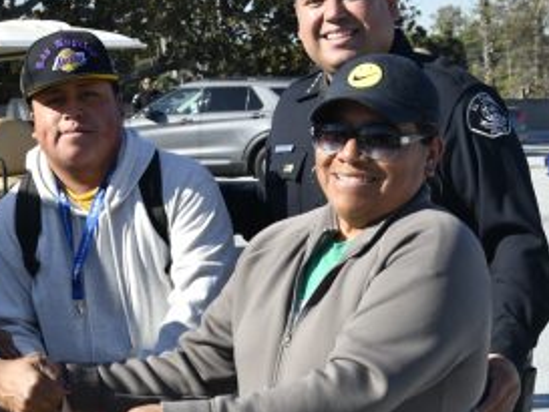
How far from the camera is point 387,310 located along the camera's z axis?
212 cm

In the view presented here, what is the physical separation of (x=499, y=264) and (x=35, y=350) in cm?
101

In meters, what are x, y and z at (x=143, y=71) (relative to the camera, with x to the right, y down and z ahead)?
(-3.08, -3.19, 30.88)

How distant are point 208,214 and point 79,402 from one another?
1.87 feet

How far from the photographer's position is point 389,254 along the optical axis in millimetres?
2190

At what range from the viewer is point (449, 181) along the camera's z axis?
2.96 meters

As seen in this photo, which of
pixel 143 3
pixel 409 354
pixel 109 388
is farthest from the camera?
pixel 143 3

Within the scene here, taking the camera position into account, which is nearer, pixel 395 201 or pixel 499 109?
pixel 395 201

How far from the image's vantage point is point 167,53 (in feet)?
101

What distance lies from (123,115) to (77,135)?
0.64 ft

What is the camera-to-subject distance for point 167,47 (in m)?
30.7

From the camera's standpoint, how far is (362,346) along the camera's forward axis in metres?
2.10

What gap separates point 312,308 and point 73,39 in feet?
2.79

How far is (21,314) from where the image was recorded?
9.17ft

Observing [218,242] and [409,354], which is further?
[218,242]

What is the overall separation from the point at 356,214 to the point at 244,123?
18.9 meters

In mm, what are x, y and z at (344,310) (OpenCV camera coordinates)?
(117, 174, 2202)

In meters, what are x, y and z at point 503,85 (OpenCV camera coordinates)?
(7.62, -4.03, 44.73)

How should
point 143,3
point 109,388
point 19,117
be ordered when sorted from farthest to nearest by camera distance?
point 143,3
point 19,117
point 109,388

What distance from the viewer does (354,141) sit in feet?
7.45

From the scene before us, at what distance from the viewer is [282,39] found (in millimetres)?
31375

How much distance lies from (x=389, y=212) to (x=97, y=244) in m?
0.74
